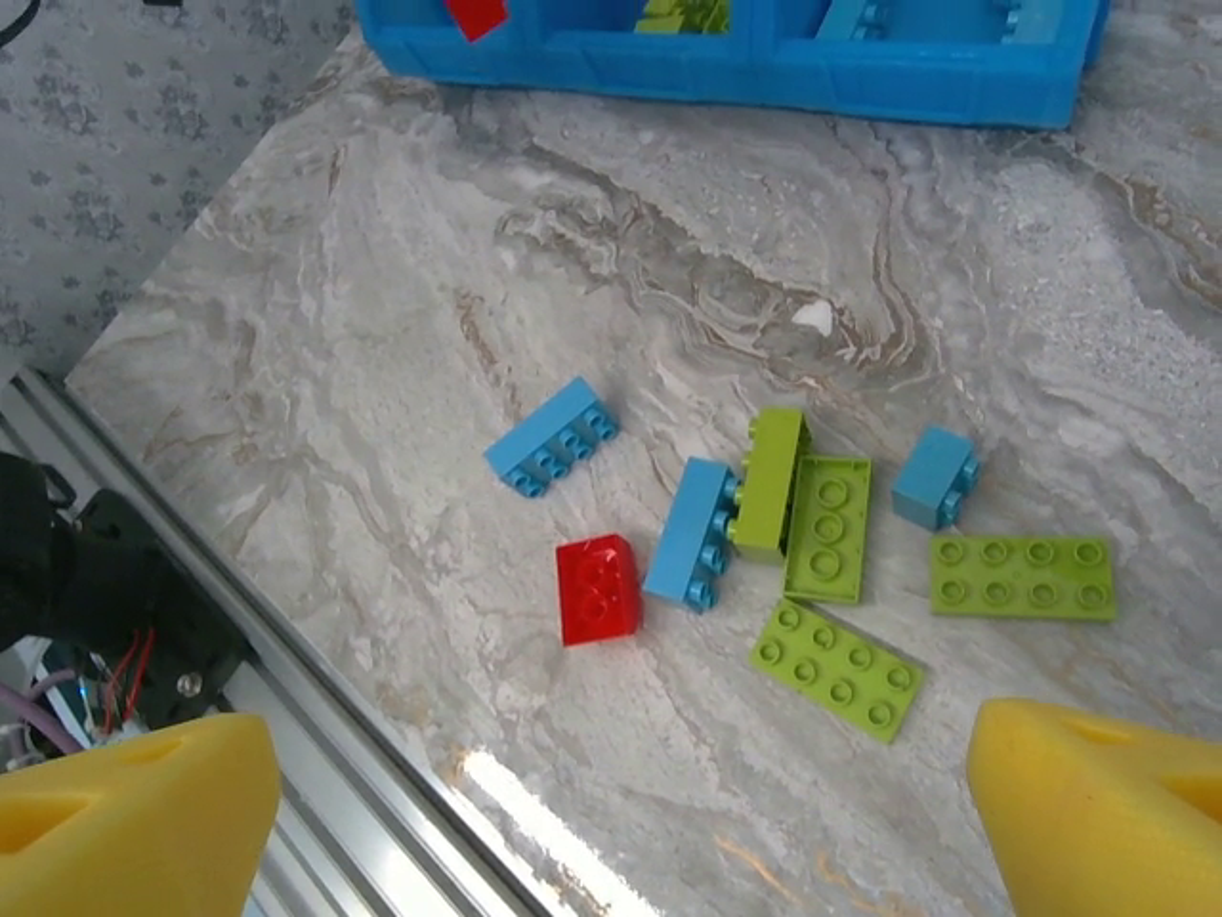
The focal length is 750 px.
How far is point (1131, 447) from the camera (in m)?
0.301
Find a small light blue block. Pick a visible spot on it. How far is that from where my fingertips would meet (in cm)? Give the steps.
Where the fingertips would meet: at (622, 741), depth ≈ 9.3 cm
Small light blue block: at (940, 472), depth ≈ 29.4 cm
Ahead = object depth - fingertip depth = 29.4 - 9.3 = 20.1 cm
Right of the fingertips ≈ 12.8 cm
Down from the fingertips ≈ -3.0 cm
Distance = sqrt(ahead^2 + right^2 + down^2) = sqrt(20.1^2 + 12.8^2 + (-3.0)^2) = 24.0 cm
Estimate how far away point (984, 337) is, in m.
0.341
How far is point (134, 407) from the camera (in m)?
0.556
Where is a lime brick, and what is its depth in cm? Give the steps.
Pixel: (808, 650)
Edge pixels: (764, 632), (907, 707)
Span in pixels = sqrt((907 - 764)^2 + (707 - 632)^2) = 161 px
True span ≈ 6.2 cm
Distance from the camera = focal length * true span / span in pixels = 750 * 6.2 / 161 = 28.9 cm
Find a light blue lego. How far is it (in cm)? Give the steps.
Pixel: (566, 428)
Edge pixels: (504, 480), (600, 402)
Span in pixels = sqrt((600 - 504)^2 + (480 - 402)^2) = 124 px
True span ≈ 6.2 cm
Distance from the camera = focal length * true span / span in pixels = 750 * 6.2 / 124 = 37.5 cm
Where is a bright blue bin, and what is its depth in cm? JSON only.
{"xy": [940, 62], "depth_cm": 34.0}
